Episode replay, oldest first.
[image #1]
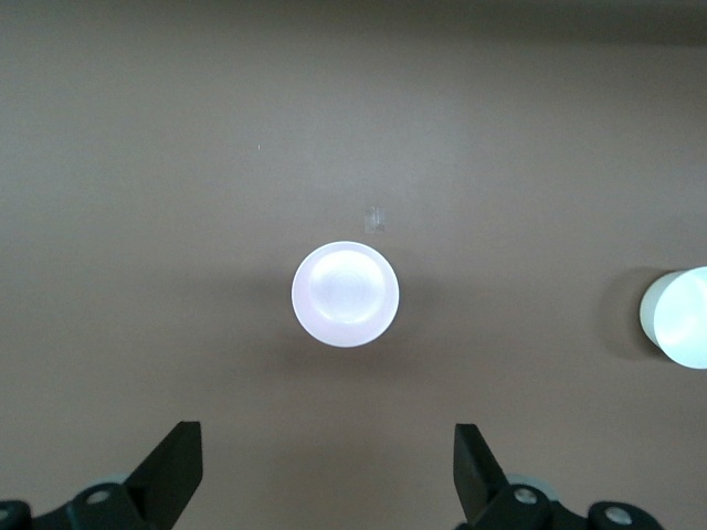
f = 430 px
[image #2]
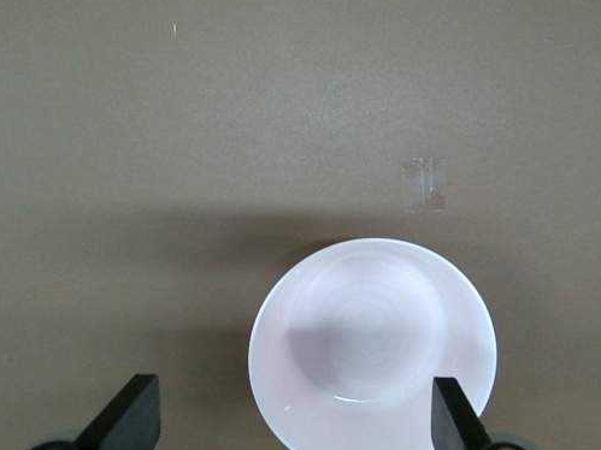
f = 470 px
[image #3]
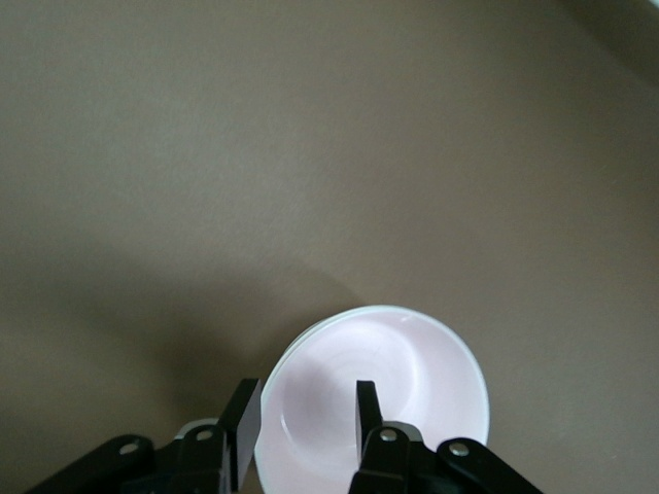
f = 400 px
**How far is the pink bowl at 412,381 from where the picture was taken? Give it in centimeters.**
about 20.1 centimeters

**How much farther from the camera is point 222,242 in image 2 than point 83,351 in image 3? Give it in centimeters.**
5.9 centimeters

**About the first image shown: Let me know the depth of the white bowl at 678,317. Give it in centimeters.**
about 51.6 centimeters

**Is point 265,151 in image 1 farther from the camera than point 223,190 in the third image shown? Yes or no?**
yes

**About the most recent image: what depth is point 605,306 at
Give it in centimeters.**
about 28.8 centimeters

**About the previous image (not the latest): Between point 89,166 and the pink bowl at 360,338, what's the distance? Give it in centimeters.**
about 17.9 centimeters

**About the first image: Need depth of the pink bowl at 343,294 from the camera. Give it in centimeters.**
about 52.5 centimeters

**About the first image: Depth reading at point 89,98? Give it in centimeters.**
about 49.6 centimeters

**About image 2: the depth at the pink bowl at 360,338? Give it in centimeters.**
about 26.8 centimeters

